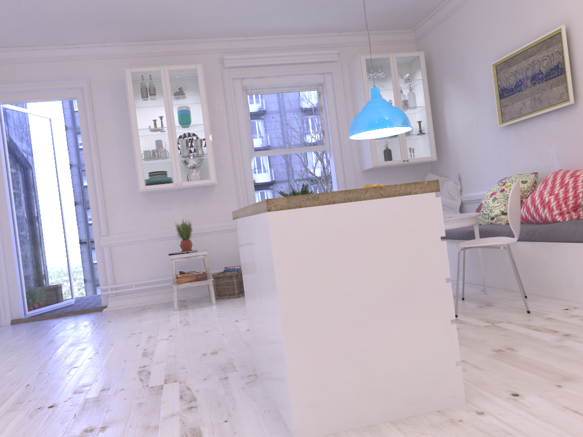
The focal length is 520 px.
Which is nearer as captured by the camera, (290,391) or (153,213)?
(290,391)

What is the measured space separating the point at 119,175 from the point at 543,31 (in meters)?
4.42

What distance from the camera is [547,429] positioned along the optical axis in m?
1.64

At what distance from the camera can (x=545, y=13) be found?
14.3 feet

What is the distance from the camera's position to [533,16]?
450 cm

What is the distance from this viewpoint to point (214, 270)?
234 inches

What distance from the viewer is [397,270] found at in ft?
6.15

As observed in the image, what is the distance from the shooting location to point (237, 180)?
6.03 meters

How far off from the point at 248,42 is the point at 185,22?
0.91m

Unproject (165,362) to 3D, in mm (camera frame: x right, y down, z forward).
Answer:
(-755, 862, 3083)

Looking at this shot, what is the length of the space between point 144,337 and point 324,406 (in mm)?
2485

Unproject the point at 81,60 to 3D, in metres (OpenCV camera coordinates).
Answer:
(-2.32, -1.74, 5.70)

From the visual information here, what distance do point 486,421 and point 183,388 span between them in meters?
1.43

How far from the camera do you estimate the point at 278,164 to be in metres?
9.56

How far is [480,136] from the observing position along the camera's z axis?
5.48m

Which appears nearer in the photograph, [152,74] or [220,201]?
[152,74]

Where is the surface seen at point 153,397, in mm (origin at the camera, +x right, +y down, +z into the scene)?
(-660, 851, 2456)

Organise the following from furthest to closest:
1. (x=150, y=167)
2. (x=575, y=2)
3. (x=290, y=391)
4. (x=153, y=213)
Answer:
(x=153, y=213) → (x=150, y=167) → (x=575, y=2) → (x=290, y=391)

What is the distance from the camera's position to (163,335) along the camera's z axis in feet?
12.9

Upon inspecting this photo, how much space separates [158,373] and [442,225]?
1805mm

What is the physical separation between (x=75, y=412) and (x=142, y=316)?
2.62 metres

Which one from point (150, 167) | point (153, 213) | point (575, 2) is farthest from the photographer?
point (153, 213)
